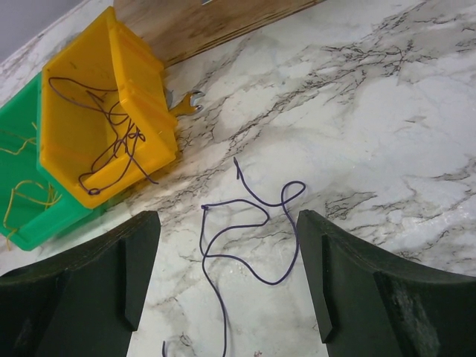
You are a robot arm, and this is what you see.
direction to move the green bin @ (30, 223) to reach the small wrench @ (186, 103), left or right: right
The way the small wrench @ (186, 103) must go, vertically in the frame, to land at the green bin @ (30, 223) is down.
